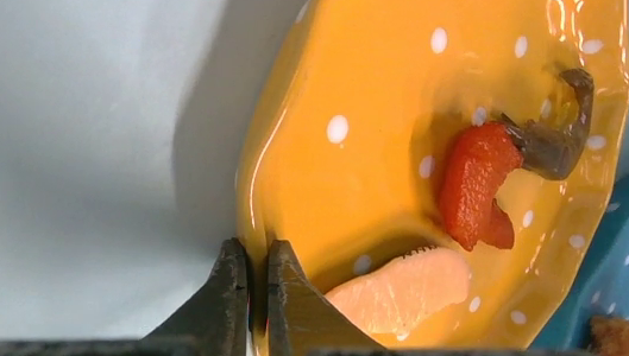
What's the depth to pixel 285,267? Tell me briefly. -> Estimated at 12.1 centimetres.
Which object has the greater depth, pixel 473,338 or pixel 197,202? Answer in a sentence. -> Pixel 473,338 is further.
Please tell me the depth of pixel 491,94 as seen from the camera. Tell me briefly. -> 19.9 centimetres, roughly.
What's the depth to pixel 407,320? Tell me briefly. -> Approximately 18.3 centimetres.
I'd like the distance from the camera to pixel 136,141. Tell me briefly. -> 12.5 centimetres, roughly.
How far away does pixel 101,322 sit from the point where this was shot? Answer in a sentence. -> It's about 13.0 centimetres away.
distance pixel 473,338 and pixel 285,267
Answer in a sentence. -> That's roughly 14.8 centimetres.
